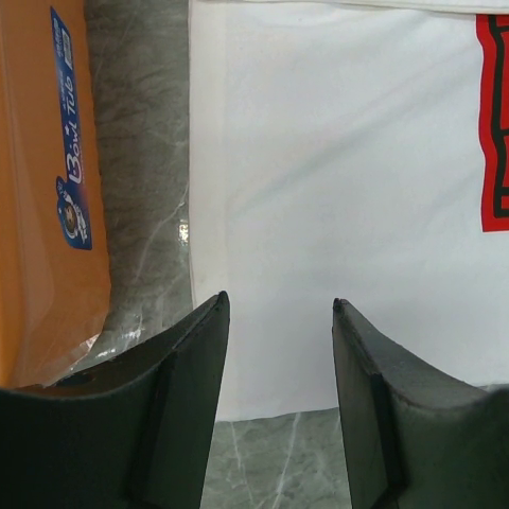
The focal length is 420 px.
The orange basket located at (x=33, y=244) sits 106 millimeters from the gripper's fingertips.
